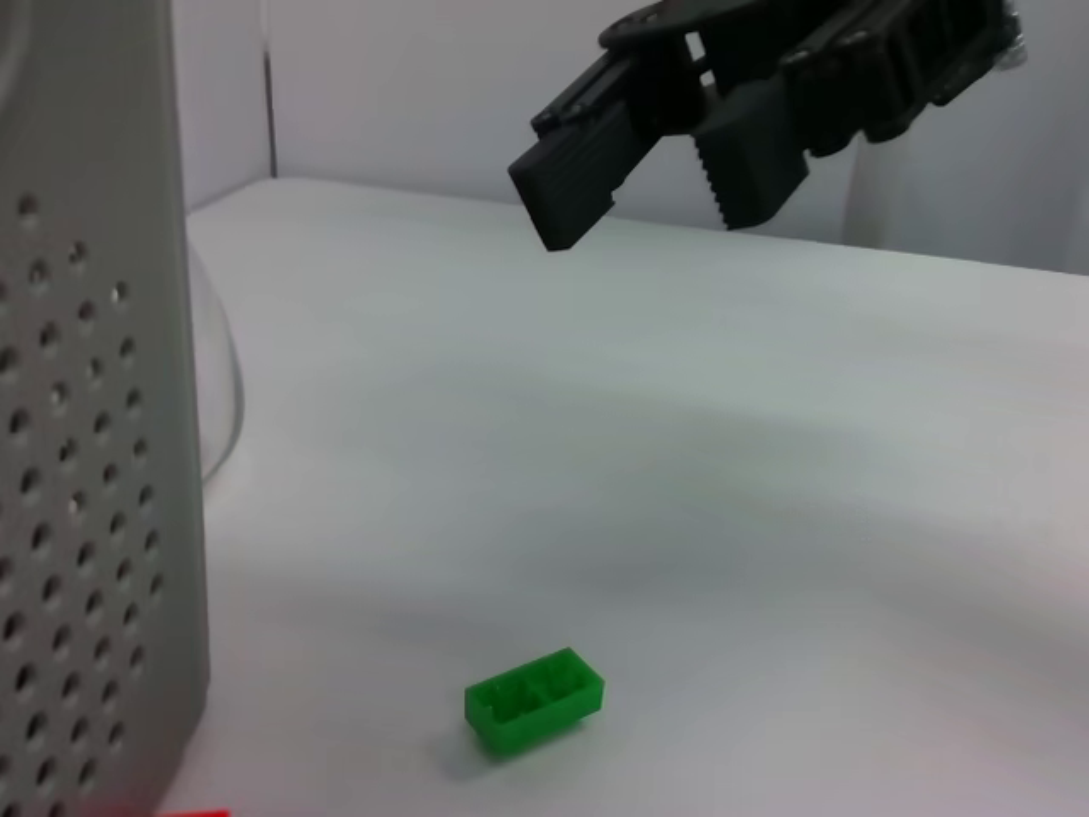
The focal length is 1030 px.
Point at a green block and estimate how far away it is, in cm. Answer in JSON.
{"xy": [536, 698], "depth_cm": 25.2}
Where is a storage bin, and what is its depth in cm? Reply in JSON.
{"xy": [85, 443], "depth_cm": 17.4}
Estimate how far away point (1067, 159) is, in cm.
65.3
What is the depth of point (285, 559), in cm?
31.9
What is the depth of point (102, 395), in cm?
17.7
